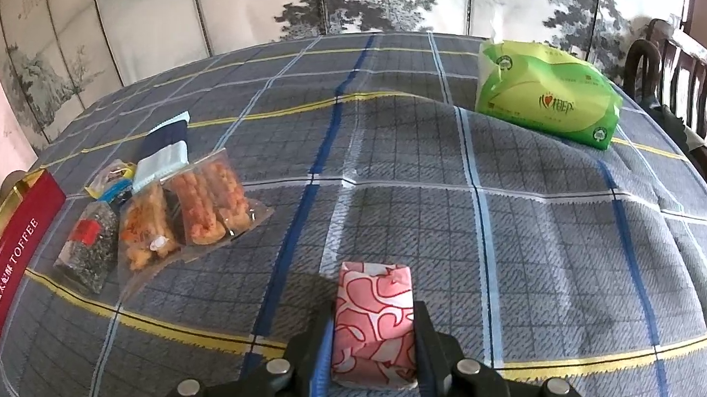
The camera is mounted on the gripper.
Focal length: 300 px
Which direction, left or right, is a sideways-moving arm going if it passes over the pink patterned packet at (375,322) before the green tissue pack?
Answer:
right
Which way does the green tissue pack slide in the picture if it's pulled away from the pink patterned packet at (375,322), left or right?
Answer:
right
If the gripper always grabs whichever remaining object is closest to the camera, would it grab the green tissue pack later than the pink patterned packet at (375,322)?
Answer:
yes
